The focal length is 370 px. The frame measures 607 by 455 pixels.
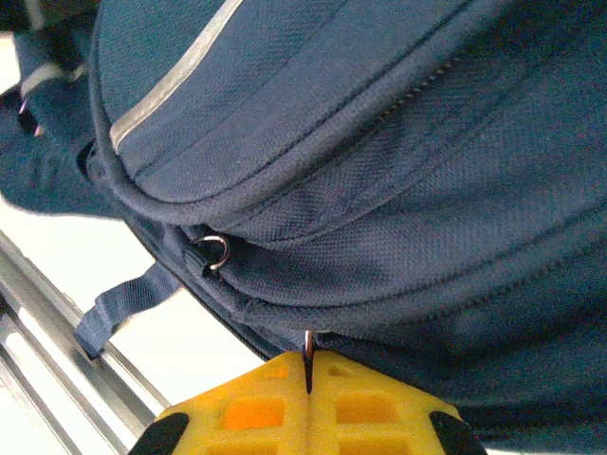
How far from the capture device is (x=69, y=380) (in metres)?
0.249

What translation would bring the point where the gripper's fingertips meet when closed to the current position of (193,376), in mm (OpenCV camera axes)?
(-61, 44, 109)

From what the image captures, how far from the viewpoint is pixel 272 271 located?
0.088m

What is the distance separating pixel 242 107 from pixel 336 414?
6.2 centimetres

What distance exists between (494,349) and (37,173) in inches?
11.35

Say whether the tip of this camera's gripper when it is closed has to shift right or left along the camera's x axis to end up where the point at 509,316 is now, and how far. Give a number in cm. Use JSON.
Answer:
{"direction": "right", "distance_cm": 4.0}

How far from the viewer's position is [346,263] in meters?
0.082

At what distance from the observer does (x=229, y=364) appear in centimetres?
19.3

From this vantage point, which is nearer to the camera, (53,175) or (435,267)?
(435,267)

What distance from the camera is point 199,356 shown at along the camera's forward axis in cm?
20.2

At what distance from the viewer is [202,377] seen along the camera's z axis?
20.0 centimetres

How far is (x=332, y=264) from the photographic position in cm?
8.3

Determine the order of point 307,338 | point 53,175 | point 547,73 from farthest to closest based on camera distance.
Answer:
point 53,175
point 307,338
point 547,73

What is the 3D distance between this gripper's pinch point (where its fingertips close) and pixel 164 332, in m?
0.148

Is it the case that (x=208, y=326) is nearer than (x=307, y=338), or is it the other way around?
(x=307, y=338)

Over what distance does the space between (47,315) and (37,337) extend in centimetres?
1.9

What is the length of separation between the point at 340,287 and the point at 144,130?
6.3cm

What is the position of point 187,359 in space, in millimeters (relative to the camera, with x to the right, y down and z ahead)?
(-64, 71, 206)

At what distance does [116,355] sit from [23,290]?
117mm

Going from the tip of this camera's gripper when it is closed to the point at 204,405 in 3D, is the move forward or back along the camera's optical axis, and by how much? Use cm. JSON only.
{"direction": "back", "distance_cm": 2.7}

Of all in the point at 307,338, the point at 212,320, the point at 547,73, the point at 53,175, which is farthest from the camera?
the point at 53,175

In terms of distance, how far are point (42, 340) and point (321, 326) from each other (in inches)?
10.73

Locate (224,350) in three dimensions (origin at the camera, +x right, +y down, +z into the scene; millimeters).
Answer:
(-42, 62, 196)

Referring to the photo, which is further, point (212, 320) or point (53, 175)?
point (53, 175)

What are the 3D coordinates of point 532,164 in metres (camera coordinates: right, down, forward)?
(0.039, -0.012, 0.064)

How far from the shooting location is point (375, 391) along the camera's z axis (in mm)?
71

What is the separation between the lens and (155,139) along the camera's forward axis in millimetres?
92
